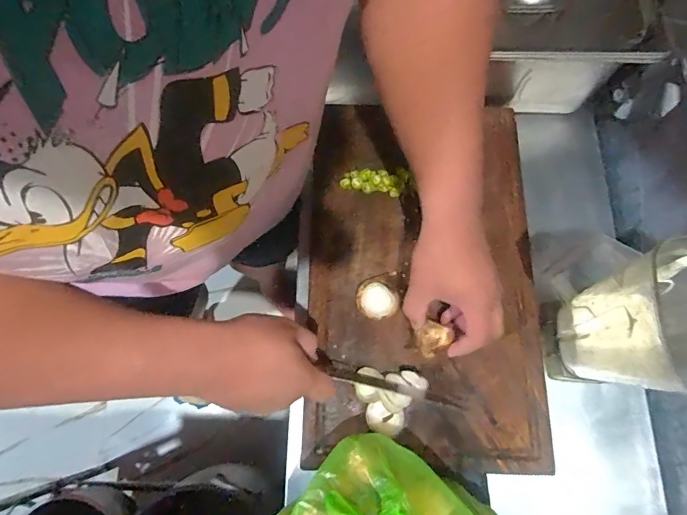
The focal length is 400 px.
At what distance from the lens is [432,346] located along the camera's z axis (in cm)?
46.3

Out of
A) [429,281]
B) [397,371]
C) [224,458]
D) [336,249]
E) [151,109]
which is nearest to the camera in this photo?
[151,109]

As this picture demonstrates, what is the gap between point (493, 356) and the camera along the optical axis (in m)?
0.502

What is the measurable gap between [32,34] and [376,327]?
43.3 cm

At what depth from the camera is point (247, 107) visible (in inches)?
10.00

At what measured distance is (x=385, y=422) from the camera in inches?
18.49

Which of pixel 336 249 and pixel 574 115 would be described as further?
pixel 574 115

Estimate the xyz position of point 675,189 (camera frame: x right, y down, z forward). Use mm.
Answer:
(414, -85, 495)

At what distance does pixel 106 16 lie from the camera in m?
0.171

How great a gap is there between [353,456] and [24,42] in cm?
41.2

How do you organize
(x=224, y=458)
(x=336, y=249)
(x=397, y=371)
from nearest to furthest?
(x=397, y=371) → (x=336, y=249) → (x=224, y=458)

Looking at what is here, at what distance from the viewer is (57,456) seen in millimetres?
1254

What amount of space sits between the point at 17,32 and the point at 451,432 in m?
0.515

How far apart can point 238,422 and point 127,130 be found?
1209mm

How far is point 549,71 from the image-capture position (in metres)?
0.517

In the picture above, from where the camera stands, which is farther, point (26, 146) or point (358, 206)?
point (358, 206)

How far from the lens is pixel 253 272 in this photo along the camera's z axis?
1121mm

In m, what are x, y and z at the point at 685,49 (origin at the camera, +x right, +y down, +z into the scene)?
(0.410, -0.249, 0.476)

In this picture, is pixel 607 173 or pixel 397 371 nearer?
pixel 397 371

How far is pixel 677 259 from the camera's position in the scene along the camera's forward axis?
1.194 ft

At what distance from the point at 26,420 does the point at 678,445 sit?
1.687 m

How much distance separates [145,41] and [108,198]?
0.100m

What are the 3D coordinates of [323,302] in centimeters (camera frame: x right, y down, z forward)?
(-2.6, 6.1, 53.1)
